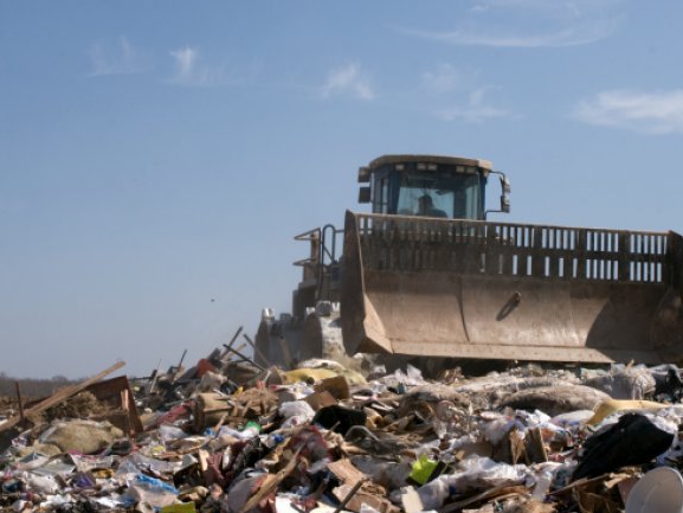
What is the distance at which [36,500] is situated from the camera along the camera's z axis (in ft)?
21.1

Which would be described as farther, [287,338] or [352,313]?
[287,338]

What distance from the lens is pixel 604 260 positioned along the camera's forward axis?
11.5 meters

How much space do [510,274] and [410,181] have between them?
1.88 meters

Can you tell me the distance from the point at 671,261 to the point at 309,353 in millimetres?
3753

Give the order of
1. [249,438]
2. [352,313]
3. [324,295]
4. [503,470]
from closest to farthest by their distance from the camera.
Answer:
[503,470] → [249,438] → [352,313] → [324,295]

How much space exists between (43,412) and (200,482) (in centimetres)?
307

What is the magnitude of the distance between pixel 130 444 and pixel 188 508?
6.71 feet

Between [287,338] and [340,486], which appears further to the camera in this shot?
[287,338]

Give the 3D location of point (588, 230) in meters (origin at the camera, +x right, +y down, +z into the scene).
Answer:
(2.47, -0.26, 11.59)

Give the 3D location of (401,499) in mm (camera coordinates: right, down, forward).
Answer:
(283, 1137, 5438)

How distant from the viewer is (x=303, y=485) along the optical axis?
236 inches

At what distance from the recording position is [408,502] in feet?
17.5

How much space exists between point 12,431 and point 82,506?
3.00m

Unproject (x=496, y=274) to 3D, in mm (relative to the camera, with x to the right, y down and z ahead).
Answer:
(1500, 172, 11218)

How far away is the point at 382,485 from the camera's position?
19.2 ft

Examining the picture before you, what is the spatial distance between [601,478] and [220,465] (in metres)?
2.25

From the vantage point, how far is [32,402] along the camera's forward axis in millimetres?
9525

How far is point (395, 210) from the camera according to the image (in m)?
12.6

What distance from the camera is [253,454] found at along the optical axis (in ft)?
21.4

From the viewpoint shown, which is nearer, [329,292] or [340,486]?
[340,486]

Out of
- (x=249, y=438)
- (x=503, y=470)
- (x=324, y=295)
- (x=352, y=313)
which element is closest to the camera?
(x=503, y=470)

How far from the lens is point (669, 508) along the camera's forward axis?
4.53m
